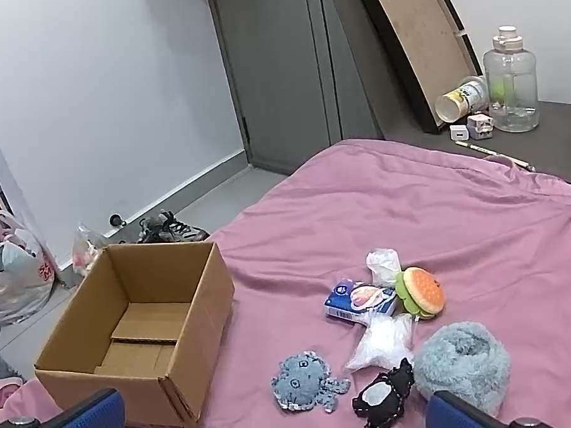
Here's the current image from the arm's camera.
<question>In a horizontally flipped copy of this photo, which side of the blue fluffy roll would the blue tissue pack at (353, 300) be on: left or right?</question>
<answer>Right.</answer>
<question>If a divider were set up midway between the blue tissue pack and the blue fluffy roll, which compartment would the blue fluffy roll end up in, from the camera's view: left or right?</question>
<answer>Right.</answer>
